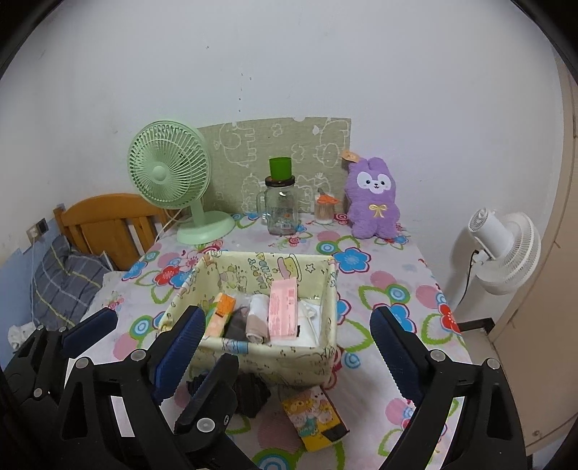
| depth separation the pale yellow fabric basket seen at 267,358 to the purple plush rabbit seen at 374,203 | 30.2 cm |
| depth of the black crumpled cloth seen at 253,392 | 20.1 cm |
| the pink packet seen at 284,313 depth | 29.4 cm |
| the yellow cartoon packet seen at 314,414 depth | 19.3 cm |
